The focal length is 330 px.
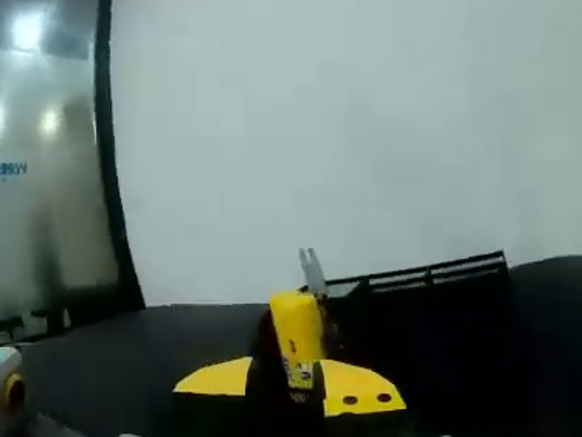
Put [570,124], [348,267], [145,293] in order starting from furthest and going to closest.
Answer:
[145,293], [348,267], [570,124]

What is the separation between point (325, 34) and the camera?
0.602 m

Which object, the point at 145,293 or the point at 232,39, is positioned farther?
the point at 145,293

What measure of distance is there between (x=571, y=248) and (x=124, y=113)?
1283mm

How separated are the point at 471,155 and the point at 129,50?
3.687 feet

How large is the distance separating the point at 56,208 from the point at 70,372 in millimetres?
649

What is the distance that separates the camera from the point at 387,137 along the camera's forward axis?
570 millimetres

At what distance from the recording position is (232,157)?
2.493 feet

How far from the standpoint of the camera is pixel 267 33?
671mm

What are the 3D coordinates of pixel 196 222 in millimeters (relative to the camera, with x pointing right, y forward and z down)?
(-252, 850, 11)

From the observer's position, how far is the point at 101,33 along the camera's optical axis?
3.419ft

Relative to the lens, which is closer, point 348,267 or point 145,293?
point 348,267

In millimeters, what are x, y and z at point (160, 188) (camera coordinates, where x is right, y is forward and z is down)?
(-386, 917, -88)

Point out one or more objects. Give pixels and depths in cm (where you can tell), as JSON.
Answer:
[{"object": "yellow glue stick", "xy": [297, 338], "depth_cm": 24.8}, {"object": "holder", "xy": [435, 289]}]

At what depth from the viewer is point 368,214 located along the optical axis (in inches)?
23.95

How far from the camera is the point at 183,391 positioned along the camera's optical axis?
0.261 ft

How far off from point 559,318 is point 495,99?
372mm

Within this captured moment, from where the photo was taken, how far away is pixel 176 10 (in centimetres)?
82.6
